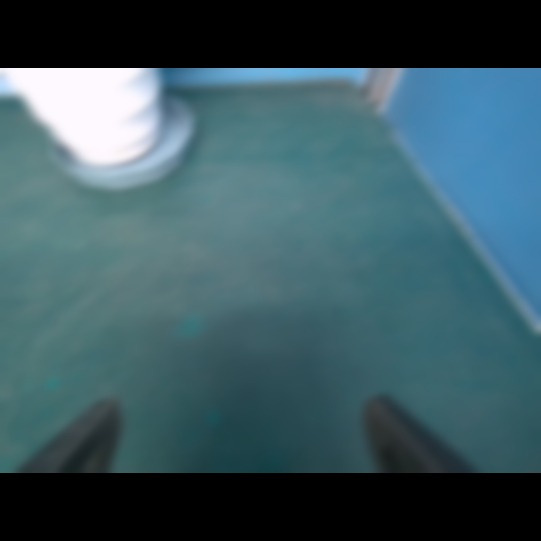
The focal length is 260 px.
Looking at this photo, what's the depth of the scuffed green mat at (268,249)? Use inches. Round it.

Close to 9 inches.

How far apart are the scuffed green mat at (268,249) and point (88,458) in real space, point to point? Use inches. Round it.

Approximately 7 inches.

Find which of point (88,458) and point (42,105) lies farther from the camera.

It's point (42,105).

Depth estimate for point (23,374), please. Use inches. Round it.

Approximately 6 inches.

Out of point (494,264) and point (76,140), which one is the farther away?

Point (494,264), it's more distant.

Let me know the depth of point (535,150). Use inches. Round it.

I'd estimate 10 inches.

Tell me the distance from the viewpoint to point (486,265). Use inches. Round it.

Estimated at 10 inches.

